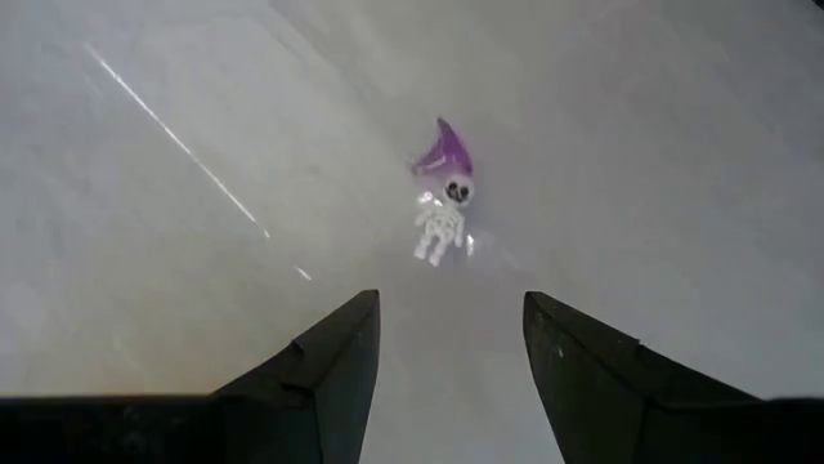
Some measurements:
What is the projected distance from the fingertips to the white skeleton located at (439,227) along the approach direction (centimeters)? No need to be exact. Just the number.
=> 5
